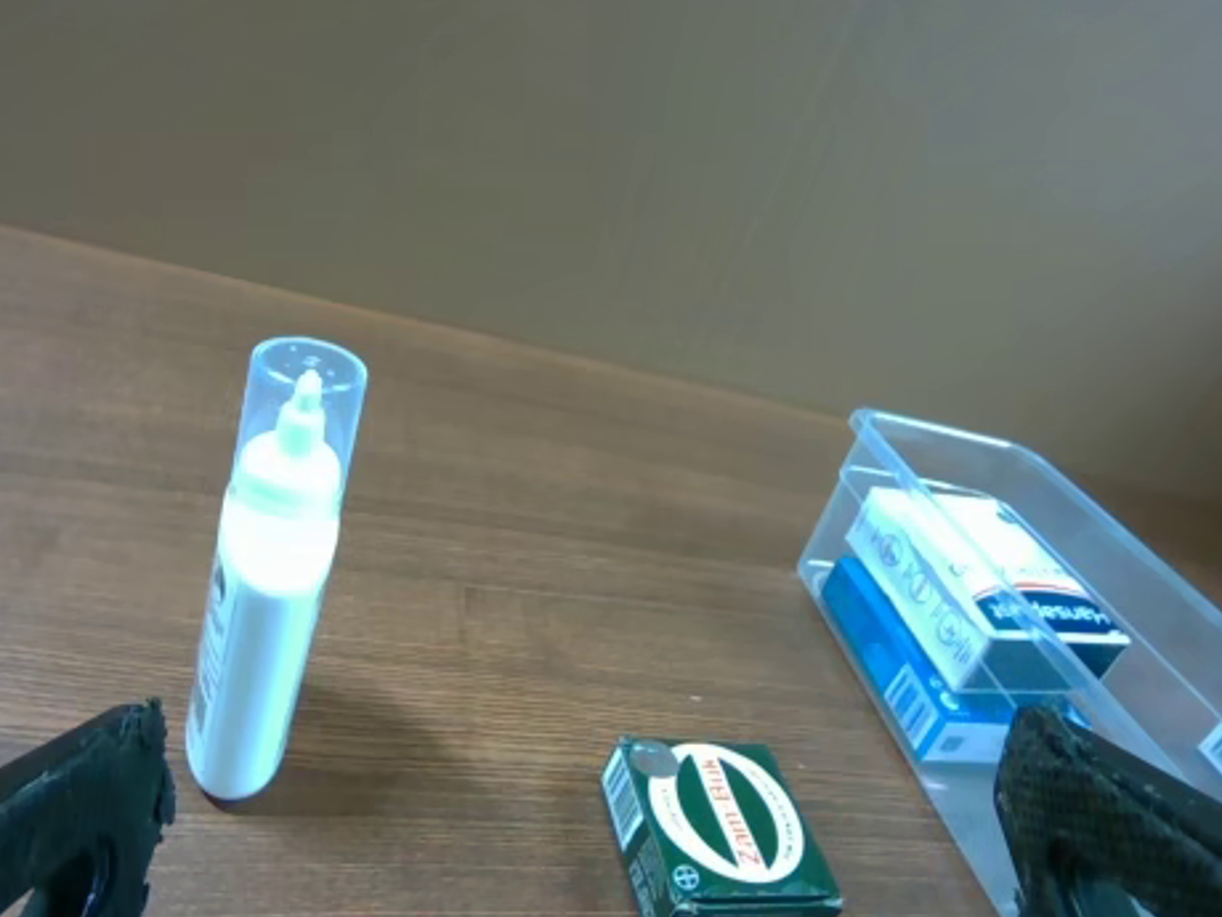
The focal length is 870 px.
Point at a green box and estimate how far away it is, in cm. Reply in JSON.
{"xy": [721, 851], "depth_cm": 27.3}
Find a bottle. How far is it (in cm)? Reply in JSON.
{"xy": [277, 543], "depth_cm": 21.9}
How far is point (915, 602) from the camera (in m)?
0.395
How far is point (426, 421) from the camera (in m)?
0.497
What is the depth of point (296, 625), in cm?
23.1
